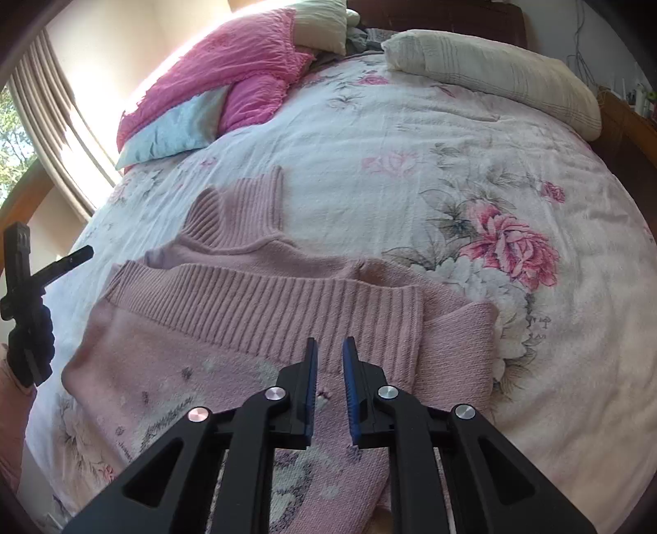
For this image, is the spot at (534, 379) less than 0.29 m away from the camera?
yep
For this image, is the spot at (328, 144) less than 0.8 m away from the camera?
yep
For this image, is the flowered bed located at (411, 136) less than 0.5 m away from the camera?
yep
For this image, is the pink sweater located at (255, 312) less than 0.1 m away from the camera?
nope
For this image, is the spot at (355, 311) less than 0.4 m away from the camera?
yep
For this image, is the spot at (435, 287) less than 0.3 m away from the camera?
yep
